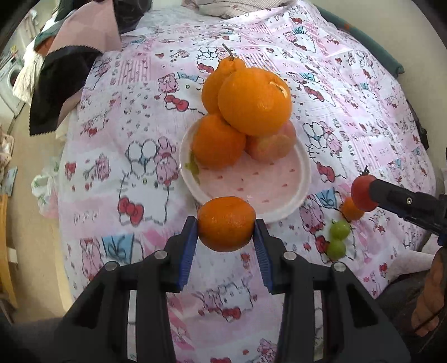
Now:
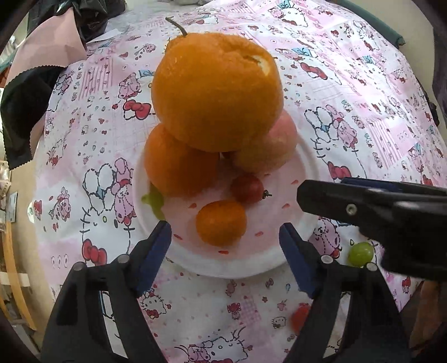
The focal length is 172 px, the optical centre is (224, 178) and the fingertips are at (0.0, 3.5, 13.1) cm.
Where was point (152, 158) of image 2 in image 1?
[206, 136]
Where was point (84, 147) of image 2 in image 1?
[127, 124]
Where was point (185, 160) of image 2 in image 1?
[228, 140]
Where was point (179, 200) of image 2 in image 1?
[210, 172]
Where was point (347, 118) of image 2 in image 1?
[335, 132]
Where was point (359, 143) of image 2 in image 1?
[343, 151]
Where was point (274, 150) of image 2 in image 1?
[279, 147]
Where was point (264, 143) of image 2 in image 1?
[273, 141]
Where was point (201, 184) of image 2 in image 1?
[228, 162]
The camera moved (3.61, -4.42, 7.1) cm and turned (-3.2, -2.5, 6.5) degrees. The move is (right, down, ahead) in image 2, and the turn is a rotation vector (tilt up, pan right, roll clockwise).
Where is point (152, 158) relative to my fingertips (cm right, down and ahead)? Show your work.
Match in image 1: (206, 136)
Lens distortion: small
With the camera's turn undone = (206, 136) rotated by (3.2, 2.5, -6.5) degrees = (208, 128)
Shift in x = 208 − 152 = 56 px
Pixels from centre = 208 − 224 = -16 px
Depth = (focal length × move right − pixels from centre × move ahead) ÷ shift = (172 × 3.61 − (-16) × 7.1) ÷ 56 = (620.92 − (-113.6)) ÷ 56 = 734.52 ÷ 56 = 13.1 cm
Right of the camera ≈ -5.8 cm
Down from the camera ≈ -1.7 cm
From the fingertips = (right, down, depth) − fingertips = (-5.8, -1.7, 13.1) − (0.0, 3.5, 13.1) = (-5.8, -5.2, 0.0) cm
If I closed now, would that point be between the fingertips? no
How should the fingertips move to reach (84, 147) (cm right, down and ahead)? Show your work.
Match in image 1: (127, 124)
Lens distortion: too large to triangulate
Estimated depth ≈ 18.6 cm
Right of the camera ≈ -20.5 cm
Down from the camera ≈ -4.6 cm
From the fingertips = (right, down, depth) − fingertips = (-20.5, -4.6, 18.6) − (0.0, 3.5, 13.1) = (-20.5, -8.1, 5.5) cm
If I closed now, would that point be between the fingertips? no
